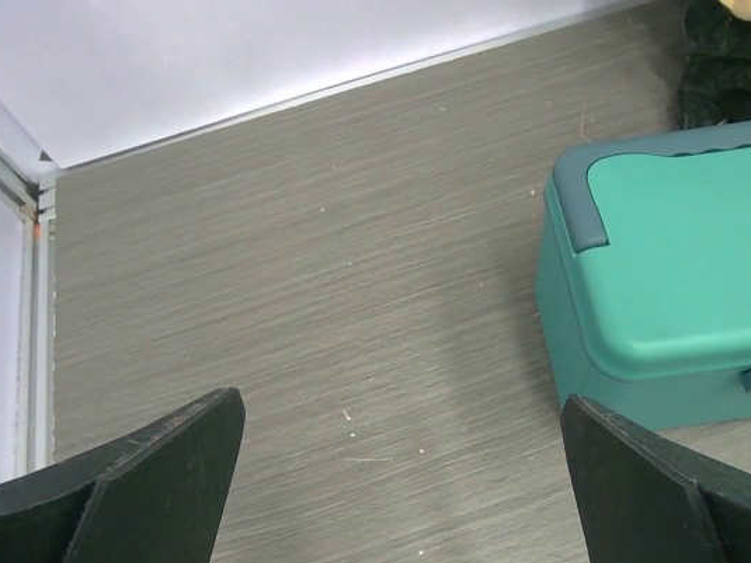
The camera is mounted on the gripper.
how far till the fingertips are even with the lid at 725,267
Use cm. 13.3 cm
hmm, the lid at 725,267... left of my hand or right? right
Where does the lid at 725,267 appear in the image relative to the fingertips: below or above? above
